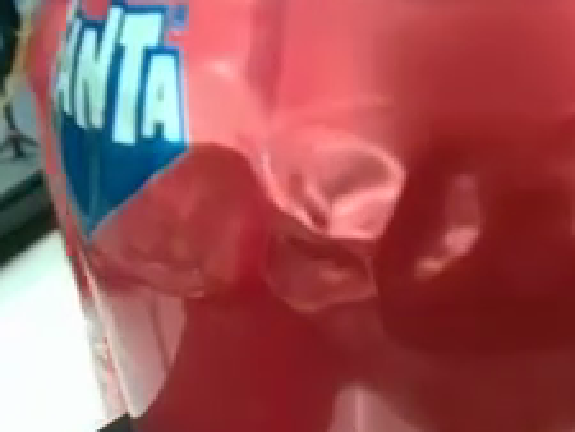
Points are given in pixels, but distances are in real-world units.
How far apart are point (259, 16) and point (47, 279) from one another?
319 mm

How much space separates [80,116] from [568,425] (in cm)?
4.1

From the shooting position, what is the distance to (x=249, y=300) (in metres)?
0.056

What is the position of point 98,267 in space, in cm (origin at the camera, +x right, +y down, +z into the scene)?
(-1.5, 0.4, 6.6)

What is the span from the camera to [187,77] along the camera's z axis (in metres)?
0.056

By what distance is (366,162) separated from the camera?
2.03 inches

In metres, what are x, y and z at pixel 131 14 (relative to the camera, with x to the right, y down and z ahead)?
(-0.010, -0.014, 0.059)

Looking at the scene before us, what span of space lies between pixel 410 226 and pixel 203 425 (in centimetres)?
2.4

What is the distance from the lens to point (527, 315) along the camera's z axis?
0.051m

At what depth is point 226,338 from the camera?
0.191 ft

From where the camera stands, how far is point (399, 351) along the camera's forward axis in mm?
53

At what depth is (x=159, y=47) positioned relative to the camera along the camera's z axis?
5.7 centimetres

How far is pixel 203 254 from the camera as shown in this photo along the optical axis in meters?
0.057

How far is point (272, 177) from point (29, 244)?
0.343 metres

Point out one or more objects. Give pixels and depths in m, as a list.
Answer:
- can (468, 213): 0.050 m
